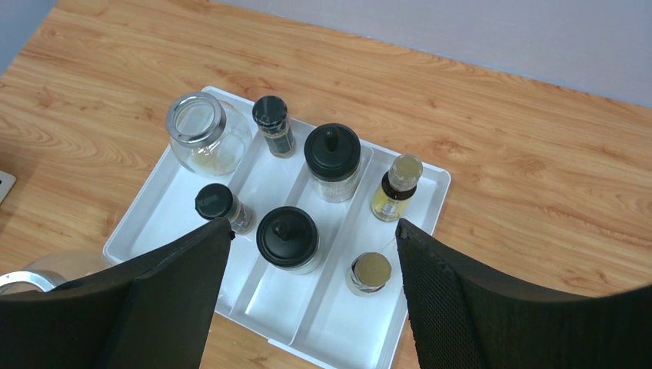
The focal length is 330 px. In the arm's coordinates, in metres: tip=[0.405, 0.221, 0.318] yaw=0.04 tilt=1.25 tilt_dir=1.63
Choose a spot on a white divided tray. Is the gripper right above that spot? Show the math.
White divided tray: pixel (338, 328)
Spot straight below the gripper: (331, 283)
Error right in the picture ≈ 0.008 m
Error up in the picture ≈ -0.053 m
Picture right, in the arm's axes = (cos(yaw), sin(yaw)) = (cos(0.04), sin(0.04)) = (0.999, 0.040)
Picture up, in the arm's axes = (-sin(yaw), cos(yaw)) = (-0.040, 0.999)
Move = error right × picture right + error up × picture up = 0.008 × (0.999, 0.040) + (-0.053) × (-0.040, 0.999) = (0.010, -0.053) m
Target = tip + move = (0.405, 0.221) + (0.010, -0.053) = (0.415, 0.168) m
Length of the move = √(0.010² + (-0.053)²) = 0.054 m
Lined up (within 0.02 m)? 0.054 ≥ 0.02, so no
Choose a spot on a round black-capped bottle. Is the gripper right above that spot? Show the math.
Round black-capped bottle: pixel (270, 114)
Spot straight below the gripper: (331, 283)
Error right in the picture ≈ -0.067 m
Error up in the picture ≈ 0.176 m
Picture right, in the arm's axes = (cos(yaw), sin(yaw)) = (cos(0.04), sin(0.04)) = (0.999, 0.040)
Picture up, in the arm's axes = (-sin(yaw), cos(yaw)) = (-0.040, 0.999)
Move = error right × picture right + error up × picture up = -0.067 × (0.999, 0.040) + 0.176 × (-0.040, 0.999) = (-0.074, 0.173) m
Target = tip + move = (0.405, 0.221) + (-0.074, 0.173) = (0.331, 0.394) m
Length of the move = √((-0.074)² + 0.173²) = 0.188 m
Lined up (within 0.02 m)? 0.188 ≥ 0.02, so no
